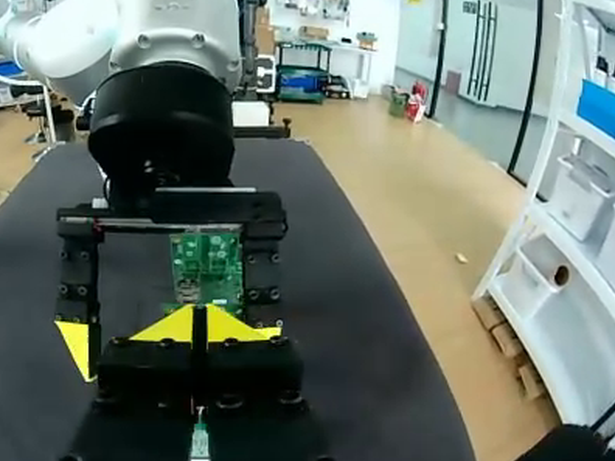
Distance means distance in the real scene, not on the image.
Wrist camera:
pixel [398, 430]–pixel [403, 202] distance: 200.0 cm.
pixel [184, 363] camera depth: 7.3 cm.
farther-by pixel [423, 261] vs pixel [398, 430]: 142.5 cm.
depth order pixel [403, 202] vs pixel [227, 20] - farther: Pixel [403, 202].
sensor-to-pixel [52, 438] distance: 19.3 cm.
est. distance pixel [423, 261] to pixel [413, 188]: 80.3 cm.
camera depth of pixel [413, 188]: 234.6 cm.
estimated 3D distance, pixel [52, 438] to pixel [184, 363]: 28.4 cm.
